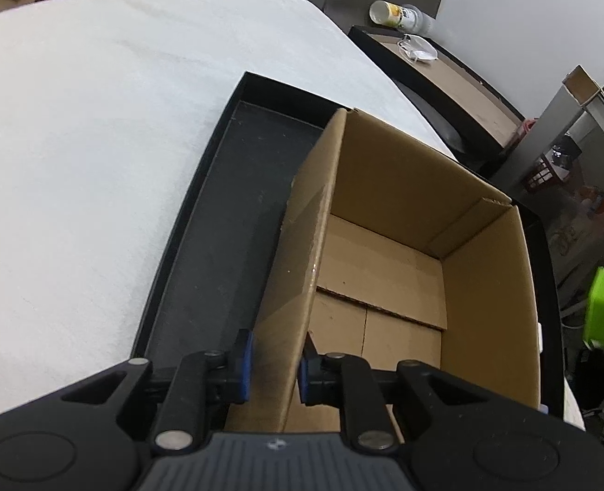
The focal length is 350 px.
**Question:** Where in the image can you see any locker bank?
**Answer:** not in this picture

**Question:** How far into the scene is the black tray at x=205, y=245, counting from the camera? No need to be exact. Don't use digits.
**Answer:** twenty-two centimetres

